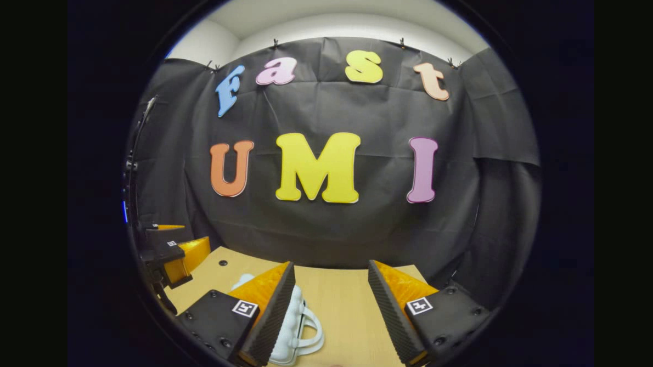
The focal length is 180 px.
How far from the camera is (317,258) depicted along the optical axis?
763 mm

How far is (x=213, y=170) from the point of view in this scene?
33.86 inches

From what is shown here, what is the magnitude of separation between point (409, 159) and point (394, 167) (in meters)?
0.08

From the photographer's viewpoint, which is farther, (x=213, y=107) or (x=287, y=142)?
(x=213, y=107)

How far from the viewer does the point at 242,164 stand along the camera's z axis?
0.81 m

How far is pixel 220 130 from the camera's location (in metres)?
0.84

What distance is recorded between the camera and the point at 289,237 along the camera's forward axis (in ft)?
2.53

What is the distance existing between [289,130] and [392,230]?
0.70 metres

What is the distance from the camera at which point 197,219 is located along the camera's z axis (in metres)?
0.92

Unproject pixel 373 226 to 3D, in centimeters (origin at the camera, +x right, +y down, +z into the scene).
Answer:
(20.3, 21.0, 70.6)

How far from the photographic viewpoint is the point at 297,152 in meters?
0.73

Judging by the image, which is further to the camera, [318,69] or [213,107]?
[213,107]

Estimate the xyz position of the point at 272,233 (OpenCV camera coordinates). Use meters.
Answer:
(-0.267, 0.279, 0.791)

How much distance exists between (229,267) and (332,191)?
0.68m

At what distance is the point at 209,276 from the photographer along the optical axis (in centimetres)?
53.8

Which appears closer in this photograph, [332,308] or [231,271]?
[332,308]

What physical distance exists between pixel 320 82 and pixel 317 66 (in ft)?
0.46

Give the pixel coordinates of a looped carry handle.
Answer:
(312, 329)
